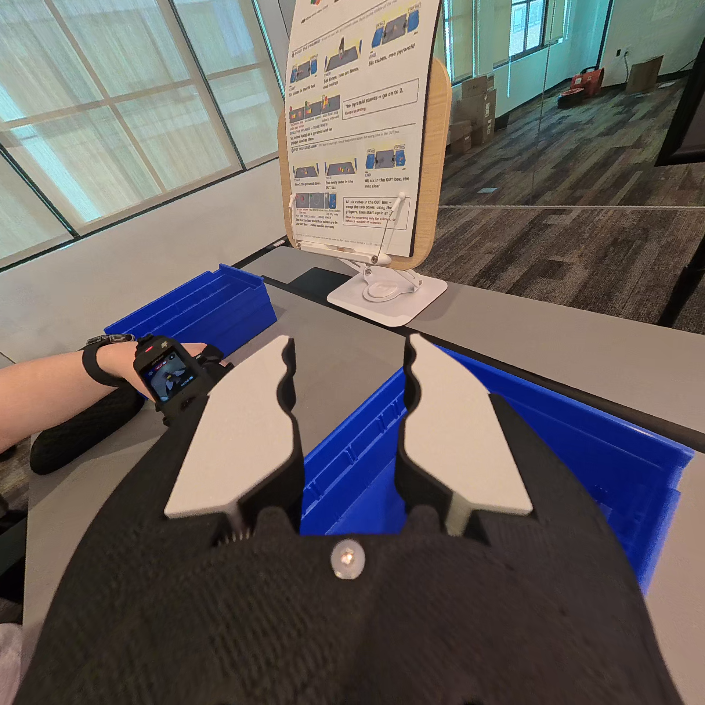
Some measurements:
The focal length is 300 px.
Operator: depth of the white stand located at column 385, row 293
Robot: About 0.602 meters.
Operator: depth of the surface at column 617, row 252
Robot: About 1.688 meters.
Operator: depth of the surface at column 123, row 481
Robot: About 0.067 meters.
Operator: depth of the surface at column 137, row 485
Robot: About 0.066 meters.
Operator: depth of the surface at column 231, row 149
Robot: About 2.789 meters.
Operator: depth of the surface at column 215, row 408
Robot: About 0.087 meters.
